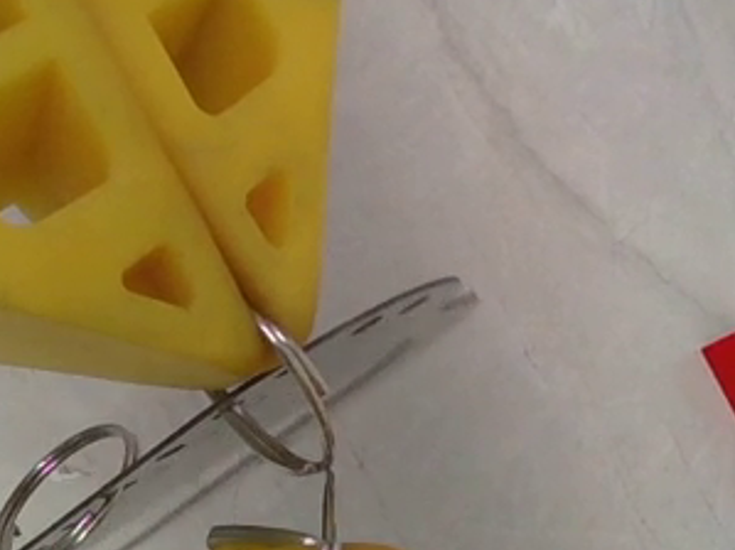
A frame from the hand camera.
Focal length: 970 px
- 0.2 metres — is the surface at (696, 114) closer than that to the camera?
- no
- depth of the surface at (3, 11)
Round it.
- About 0.07 metres.
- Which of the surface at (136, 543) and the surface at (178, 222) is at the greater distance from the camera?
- The surface at (136, 543) is more distant.
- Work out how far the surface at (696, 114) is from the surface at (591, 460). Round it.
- 0.19 metres or so.
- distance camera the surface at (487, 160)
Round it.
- I'd say 0.38 metres.
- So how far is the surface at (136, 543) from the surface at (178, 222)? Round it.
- About 0.21 metres, straight-line.
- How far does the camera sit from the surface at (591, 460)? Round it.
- 0.35 metres, roughly.
